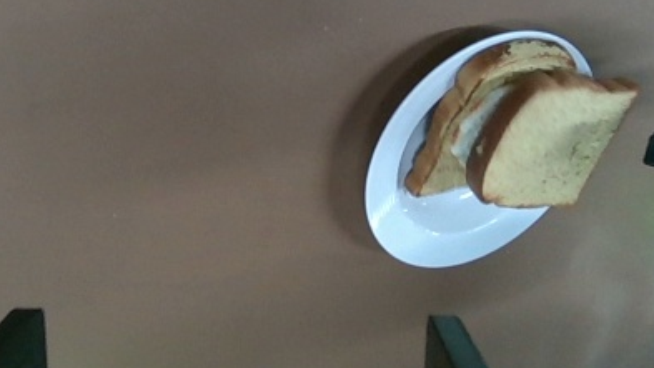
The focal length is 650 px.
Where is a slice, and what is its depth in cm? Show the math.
Location: (541, 144)
Edge pixels: (506, 205), (581, 75)
Apparent size = sqrt((581 - 506)^2 + (205 - 75)^2) = 150 px
Physical size: about 11.0 cm
Distance = focal length * physical size / apparent size = 650 * 11.0 / 150 = 47.7 cm
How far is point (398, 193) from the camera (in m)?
0.522
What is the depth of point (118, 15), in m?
0.390
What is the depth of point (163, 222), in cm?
47.3
